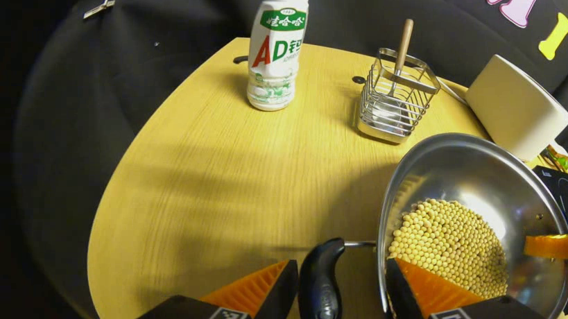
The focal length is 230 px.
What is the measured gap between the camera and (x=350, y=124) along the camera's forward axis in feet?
0.924

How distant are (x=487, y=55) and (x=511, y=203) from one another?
0.655 meters

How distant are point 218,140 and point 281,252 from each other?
0.485ft

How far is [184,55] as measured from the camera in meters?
0.514

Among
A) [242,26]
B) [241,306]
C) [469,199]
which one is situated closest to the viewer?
[241,306]

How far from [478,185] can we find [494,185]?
0.022 metres

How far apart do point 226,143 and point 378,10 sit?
54.4 cm

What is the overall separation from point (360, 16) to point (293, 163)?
1.682 feet

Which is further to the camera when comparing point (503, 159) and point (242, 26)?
point (242, 26)

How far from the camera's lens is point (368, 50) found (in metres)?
0.528

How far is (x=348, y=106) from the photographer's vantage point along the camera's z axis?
30.9cm

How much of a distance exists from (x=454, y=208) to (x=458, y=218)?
1.4cm

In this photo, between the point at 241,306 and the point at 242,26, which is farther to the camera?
the point at 242,26

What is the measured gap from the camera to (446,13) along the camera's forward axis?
36.7 cm

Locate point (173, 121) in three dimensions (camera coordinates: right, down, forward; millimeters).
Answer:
(-142, -52, 254)

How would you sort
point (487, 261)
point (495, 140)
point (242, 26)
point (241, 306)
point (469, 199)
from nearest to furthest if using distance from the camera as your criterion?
point (241, 306)
point (487, 261)
point (469, 199)
point (495, 140)
point (242, 26)

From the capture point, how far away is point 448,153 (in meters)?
0.183

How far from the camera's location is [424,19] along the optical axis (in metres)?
0.408

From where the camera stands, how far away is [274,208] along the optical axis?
193 mm

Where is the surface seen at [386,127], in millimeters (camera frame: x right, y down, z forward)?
(125, -46, 251)

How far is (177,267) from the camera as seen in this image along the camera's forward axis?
147 millimetres

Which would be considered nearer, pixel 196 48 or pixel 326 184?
pixel 326 184

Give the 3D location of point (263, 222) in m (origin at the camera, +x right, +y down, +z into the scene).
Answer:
(-0.019, 0.060, 0.184)
